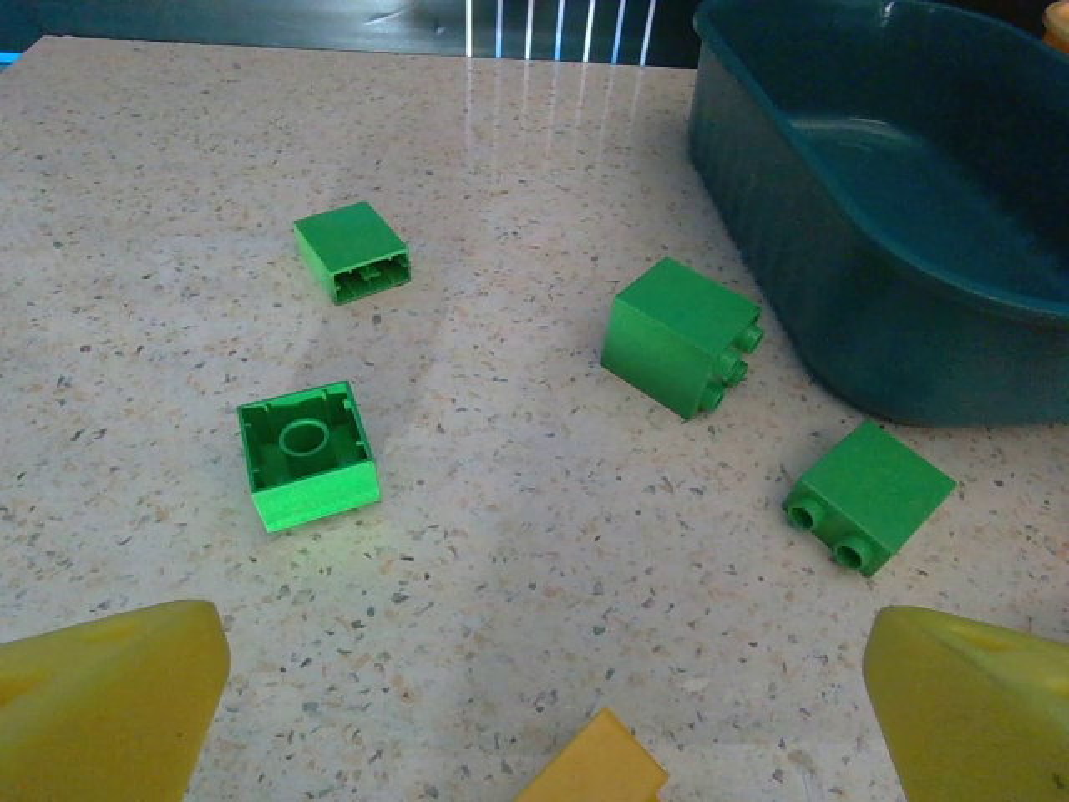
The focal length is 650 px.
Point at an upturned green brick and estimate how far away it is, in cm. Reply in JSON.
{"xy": [306, 451], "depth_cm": 18.4}
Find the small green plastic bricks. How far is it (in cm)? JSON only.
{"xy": [677, 335], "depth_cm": 20.3}
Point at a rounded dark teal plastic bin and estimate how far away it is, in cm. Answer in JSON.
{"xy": [835, 218], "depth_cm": 19.9}
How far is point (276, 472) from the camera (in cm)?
17.9
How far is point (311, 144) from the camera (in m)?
0.321
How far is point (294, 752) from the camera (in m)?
0.146
